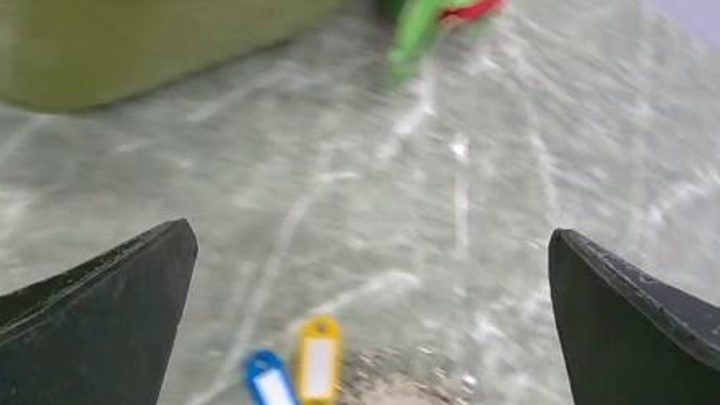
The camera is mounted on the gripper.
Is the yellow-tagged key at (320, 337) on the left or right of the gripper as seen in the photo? Left
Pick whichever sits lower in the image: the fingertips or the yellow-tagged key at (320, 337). The yellow-tagged key at (320, 337)
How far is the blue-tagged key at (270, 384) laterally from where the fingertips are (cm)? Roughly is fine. Left: 6cm
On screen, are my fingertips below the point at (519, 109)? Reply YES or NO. YES
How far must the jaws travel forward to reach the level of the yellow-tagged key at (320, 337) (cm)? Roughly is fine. About 7cm
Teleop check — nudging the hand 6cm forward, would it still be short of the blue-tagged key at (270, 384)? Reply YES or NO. NO
